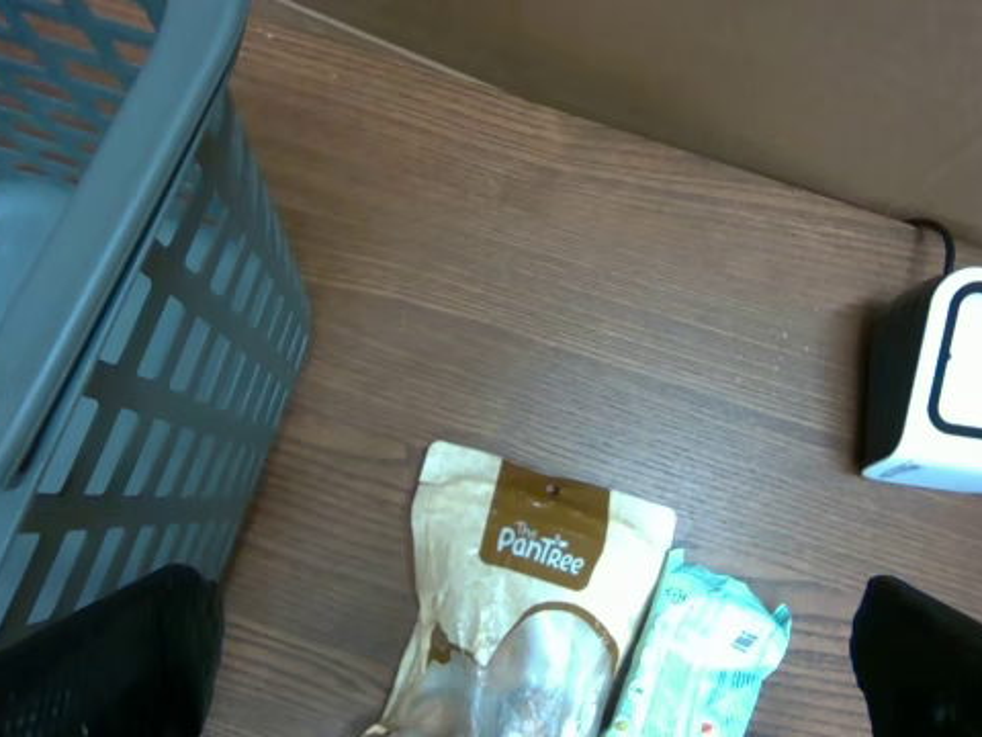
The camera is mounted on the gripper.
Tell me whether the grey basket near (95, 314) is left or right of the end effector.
left
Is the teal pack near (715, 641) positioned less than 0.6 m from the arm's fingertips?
yep
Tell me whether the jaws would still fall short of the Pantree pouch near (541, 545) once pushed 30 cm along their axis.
nope
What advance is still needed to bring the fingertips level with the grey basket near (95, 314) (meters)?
roughly 0.069 m
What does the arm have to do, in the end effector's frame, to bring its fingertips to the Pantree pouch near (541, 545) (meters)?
right by 0.005 m; down by 0.177 m; forward by 0.217 m
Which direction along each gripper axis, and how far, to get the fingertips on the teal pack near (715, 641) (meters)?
right by 0.103 m; down by 0.229 m; forward by 0.197 m
